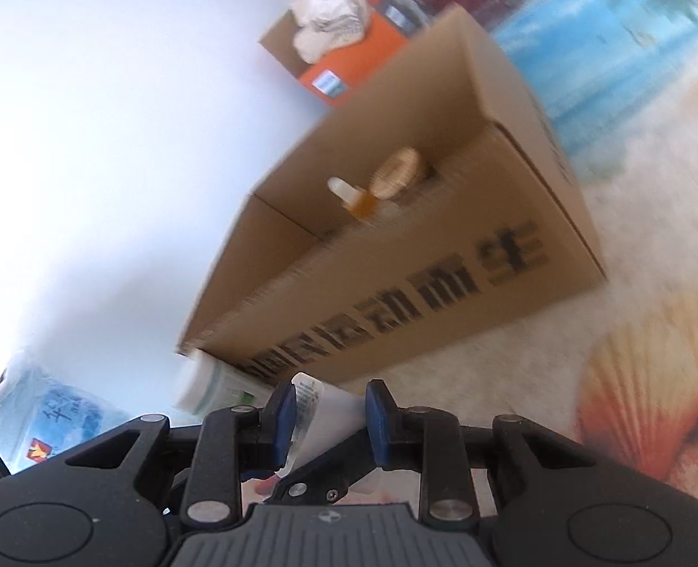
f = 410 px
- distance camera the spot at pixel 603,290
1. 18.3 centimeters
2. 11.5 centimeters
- 1.
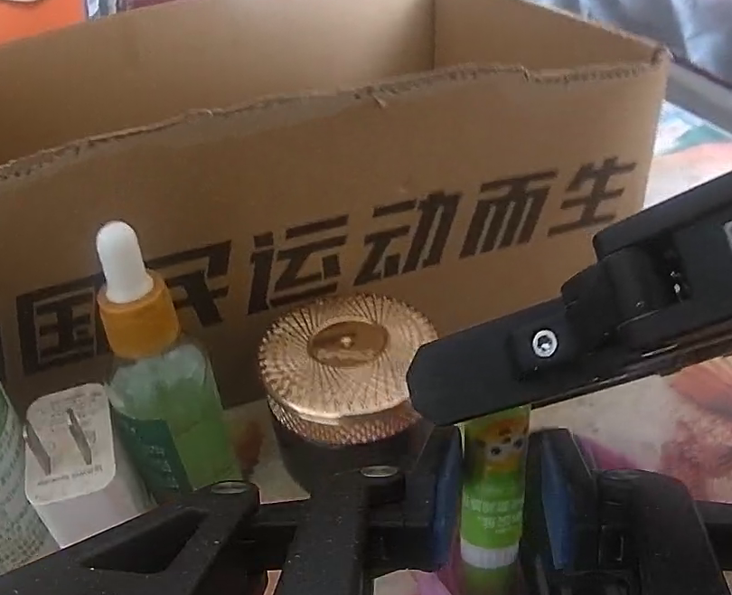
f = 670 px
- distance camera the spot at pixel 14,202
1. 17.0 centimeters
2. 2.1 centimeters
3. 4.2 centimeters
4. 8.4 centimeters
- 1.
